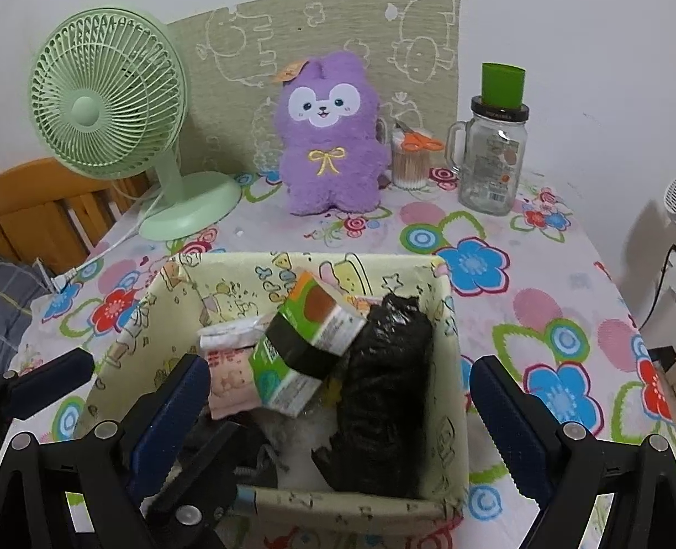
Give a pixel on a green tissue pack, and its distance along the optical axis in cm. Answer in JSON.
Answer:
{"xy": [306, 344], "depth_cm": 17.4}

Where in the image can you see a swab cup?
[410, 157]

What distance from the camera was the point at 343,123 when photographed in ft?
1.254

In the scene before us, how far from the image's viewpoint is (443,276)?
19.6 cm

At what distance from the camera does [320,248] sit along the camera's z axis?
0.383 metres

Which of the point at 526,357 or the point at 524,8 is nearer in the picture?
the point at 526,357

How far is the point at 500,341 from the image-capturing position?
26.7cm

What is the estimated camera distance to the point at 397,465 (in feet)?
0.486

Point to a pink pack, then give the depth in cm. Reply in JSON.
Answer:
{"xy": [231, 377], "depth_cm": 21.3}

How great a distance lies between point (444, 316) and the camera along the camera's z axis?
175 mm

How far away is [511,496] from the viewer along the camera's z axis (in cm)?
17.2

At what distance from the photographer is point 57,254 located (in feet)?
2.316

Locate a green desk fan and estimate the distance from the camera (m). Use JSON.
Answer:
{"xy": [110, 106], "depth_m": 0.261}

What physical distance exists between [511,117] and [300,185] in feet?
0.874

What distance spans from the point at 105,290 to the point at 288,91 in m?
0.350

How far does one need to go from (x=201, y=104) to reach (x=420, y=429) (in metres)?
0.544

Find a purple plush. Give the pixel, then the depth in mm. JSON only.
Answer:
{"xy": [328, 135], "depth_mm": 383}

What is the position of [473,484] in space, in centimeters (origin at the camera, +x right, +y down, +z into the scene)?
(9.0, 14.2, 18.4)

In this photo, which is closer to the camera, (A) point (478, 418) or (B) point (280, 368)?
(B) point (280, 368)

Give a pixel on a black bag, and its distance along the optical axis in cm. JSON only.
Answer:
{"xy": [386, 389], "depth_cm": 16.9}

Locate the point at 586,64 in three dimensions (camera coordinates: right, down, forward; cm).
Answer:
(38.9, -32.3, 34.7)

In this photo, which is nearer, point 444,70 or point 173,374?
point 173,374

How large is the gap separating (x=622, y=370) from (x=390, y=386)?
0.783 feet
